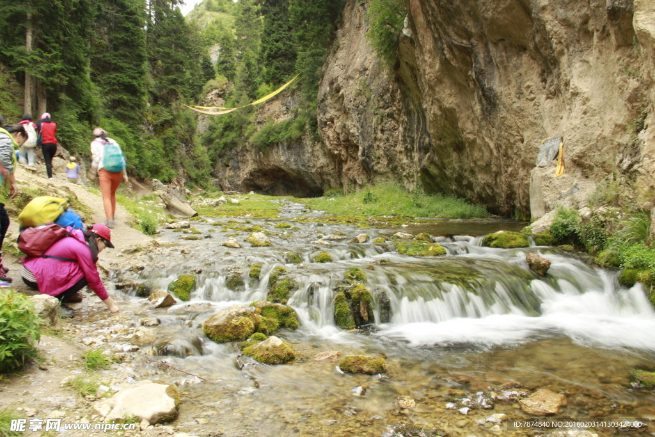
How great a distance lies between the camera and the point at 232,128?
152 ft

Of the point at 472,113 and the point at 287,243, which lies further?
the point at 472,113

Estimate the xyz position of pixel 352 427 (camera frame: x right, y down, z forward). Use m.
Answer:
(0.20, 1.62, 2.82)

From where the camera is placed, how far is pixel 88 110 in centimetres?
1769

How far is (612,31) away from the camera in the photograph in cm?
773

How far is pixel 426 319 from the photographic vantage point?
17.9 feet

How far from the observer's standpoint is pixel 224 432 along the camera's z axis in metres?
2.67

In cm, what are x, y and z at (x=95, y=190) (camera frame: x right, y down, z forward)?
(-765, -93, 1198)

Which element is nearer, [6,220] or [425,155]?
[6,220]

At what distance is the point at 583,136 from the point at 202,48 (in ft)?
175

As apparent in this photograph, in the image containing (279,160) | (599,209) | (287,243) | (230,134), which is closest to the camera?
(599,209)

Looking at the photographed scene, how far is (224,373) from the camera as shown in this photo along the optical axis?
3.67 m

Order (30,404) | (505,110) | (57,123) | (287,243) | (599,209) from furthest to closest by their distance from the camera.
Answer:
(57,123) > (505,110) > (287,243) > (599,209) > (30,404)

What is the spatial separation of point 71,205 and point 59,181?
2.00m

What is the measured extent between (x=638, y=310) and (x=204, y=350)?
20.4 feet

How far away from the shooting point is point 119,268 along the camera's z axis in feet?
22.4

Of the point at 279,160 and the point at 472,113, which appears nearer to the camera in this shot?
the point at 472,113

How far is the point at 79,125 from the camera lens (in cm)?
1611

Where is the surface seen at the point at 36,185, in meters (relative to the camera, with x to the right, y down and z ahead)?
(-6.10, -0.70, 7.61)

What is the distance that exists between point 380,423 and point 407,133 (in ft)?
57.6

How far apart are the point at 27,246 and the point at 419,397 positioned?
4.49 m

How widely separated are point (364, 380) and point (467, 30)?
12.2 meters

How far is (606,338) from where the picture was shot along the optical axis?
477 cm
